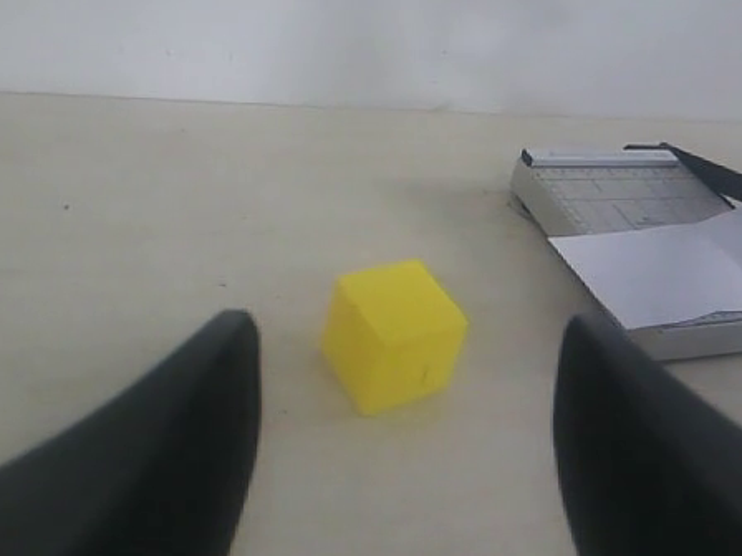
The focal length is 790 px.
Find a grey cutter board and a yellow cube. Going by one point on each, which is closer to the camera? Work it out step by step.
Grey cutter board: at (577, 192), depth ≈ 68.2 cm
Yellow cube: at (396, 330), depth ≈ 45.8 cm
Depths: 45.8 < 68.2
Closer to the camera: yellow cube
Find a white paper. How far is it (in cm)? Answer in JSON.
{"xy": [731, 262], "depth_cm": 64.2}
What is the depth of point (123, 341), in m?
0.49
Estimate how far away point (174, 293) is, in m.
0.53
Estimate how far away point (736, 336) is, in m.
0.59
